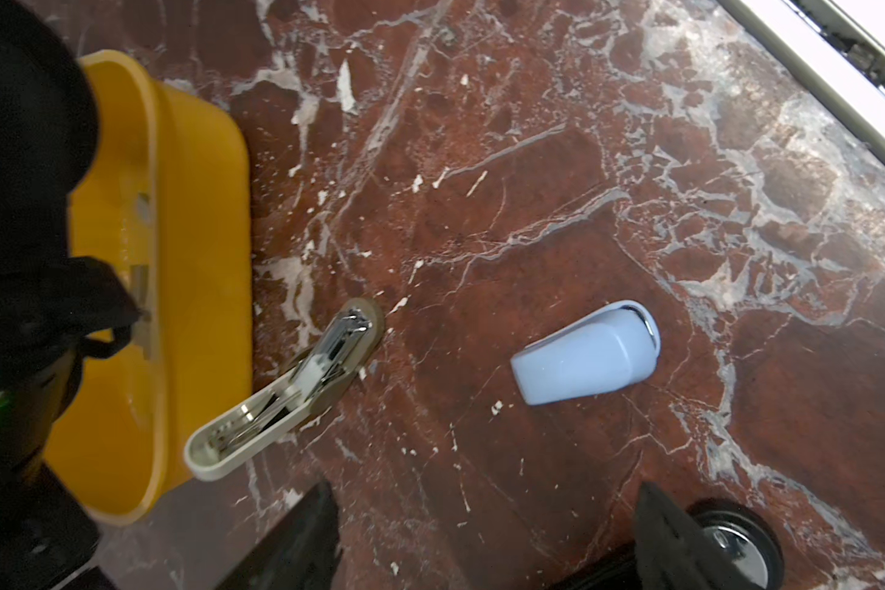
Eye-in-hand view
Held up as a printed transparency and seen from its reverse side, which side of the pale blue stapler at pixel (586,352) would the opened stapler at pixel (283,393) be on, right or left? right
If a ripple spread out evenly in all directions from the camera, which object would it pass second, the opened stapler at pixel (283,393) or the pale blue stapler at pixel (586,352)? the opened stapler
Panning which way, right or left, would carry the yellow tray at pixel (201,223) out of view before it ever reaches the centre? right
Does the left side of the frame lie nearer to the pale blue stapler at pixel (586,352) than the right side does? no
Would pulling the yellow tray at pixel (201,223) to the left bring it closer to the centre of the photo? no
